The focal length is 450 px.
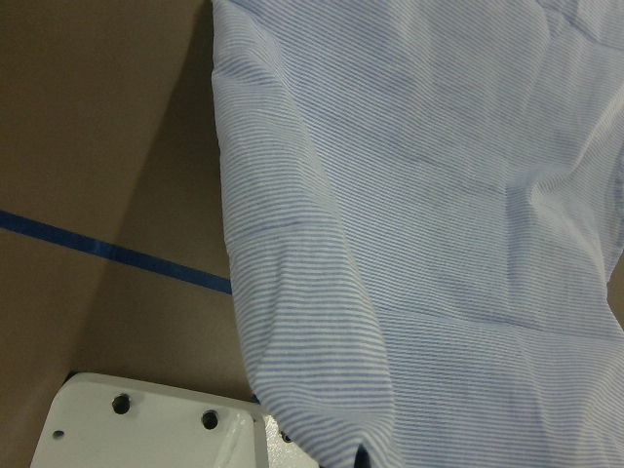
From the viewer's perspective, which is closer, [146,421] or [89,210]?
[89,210]

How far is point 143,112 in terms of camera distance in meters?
0.277

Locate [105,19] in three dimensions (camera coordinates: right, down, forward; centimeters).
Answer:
(-11.9, -12.6, 26.1)

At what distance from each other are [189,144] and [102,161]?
0.172ft

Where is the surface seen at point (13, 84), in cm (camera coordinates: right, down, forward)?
(-16.8, -8.5, 25.2)

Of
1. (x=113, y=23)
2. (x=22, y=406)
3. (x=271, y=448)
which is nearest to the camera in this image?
(x=113, y=23)

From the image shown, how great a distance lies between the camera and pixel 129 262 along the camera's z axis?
29.1 centimetres

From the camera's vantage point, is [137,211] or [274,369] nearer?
[274,369]

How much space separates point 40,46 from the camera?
25.3 cm

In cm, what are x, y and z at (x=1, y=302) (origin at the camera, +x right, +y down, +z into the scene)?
(-18.8, 4.0, 27.3)

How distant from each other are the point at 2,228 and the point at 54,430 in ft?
0.427

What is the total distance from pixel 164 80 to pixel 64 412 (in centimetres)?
21.7

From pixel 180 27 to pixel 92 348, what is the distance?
210 millimetres

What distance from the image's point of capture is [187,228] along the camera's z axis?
11.81 inches

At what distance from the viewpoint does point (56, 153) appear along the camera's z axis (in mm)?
266

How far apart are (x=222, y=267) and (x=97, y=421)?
0.126m

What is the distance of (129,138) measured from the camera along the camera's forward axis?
0.911 ft

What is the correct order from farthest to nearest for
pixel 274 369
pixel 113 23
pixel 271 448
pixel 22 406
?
pixel 271 448, pixel 22 406, pixel 113 23, pixel 274 369

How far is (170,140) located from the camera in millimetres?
285

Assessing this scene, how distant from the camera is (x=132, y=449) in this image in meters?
0.303

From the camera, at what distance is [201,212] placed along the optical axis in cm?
30.0
